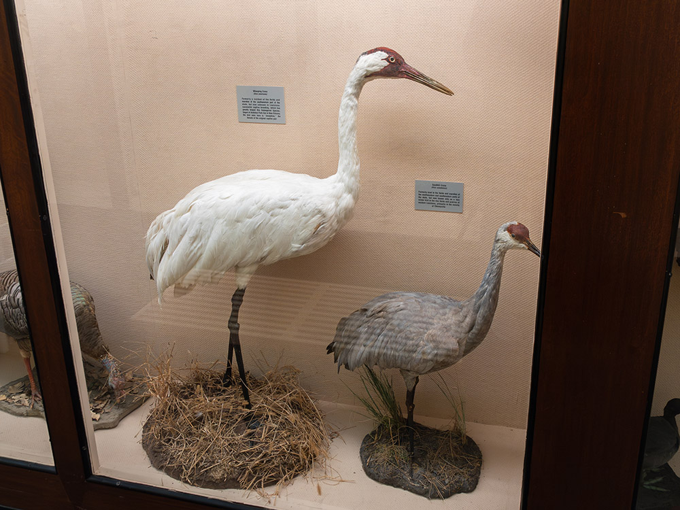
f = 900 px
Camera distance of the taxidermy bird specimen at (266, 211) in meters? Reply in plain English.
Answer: Close to 3.26 m.
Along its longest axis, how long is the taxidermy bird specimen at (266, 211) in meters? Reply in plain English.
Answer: Maybe 1.26 m.
